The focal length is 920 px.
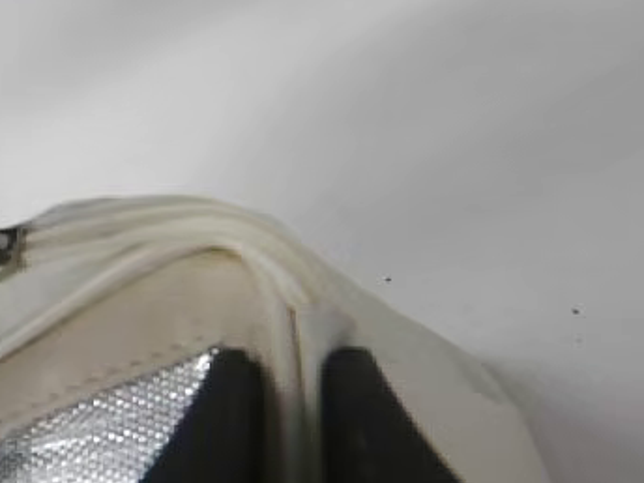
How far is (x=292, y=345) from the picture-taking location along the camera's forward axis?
0.359ft

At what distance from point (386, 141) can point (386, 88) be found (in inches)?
0.55

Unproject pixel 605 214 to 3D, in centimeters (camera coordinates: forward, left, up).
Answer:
(19.6, -6.0, 0.6)

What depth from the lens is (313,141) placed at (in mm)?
233

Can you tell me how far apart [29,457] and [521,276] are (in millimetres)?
109

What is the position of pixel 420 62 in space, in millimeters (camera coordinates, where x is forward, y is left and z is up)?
(225, -24, 44)

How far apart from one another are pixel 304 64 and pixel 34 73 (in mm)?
96

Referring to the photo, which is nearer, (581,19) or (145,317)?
(145,317)

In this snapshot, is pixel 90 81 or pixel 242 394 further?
pixel 90 81

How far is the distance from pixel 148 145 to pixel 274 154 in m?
0.041

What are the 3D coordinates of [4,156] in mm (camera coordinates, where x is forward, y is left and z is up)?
(284, 98, 26)

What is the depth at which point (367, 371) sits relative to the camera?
11.0 cm

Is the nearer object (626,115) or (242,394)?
(242,394)

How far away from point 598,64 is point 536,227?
3.9 cm

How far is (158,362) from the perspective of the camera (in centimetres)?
13.7

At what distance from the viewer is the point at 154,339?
5.41 inches

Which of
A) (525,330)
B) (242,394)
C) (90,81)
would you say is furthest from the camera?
(90,81)

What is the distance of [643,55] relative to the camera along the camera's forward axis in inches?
7.91

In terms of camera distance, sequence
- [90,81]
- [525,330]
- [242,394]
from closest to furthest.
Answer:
[242,394] → [525,330] → [90,81]

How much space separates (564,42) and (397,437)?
0.461ft

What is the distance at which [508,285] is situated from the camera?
0.201 meters

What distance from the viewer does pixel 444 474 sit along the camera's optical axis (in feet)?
0.290

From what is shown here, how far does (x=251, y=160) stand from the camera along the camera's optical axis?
0.239 metres
